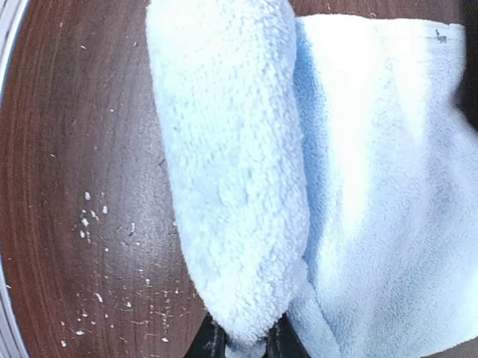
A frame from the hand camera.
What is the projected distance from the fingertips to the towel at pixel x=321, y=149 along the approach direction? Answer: 0.023 meters
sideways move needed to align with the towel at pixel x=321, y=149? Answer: Right 0.027 meters
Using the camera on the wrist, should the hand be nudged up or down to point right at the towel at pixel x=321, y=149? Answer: Up
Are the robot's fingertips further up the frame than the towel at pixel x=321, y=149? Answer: No
